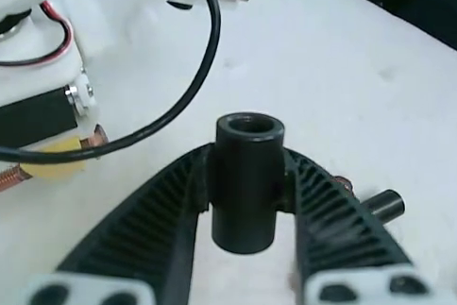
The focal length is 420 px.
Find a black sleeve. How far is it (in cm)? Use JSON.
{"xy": [246, 181], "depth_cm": 11.8}
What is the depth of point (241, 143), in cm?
11.5
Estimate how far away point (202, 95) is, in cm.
32.4
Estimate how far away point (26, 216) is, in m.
0.23
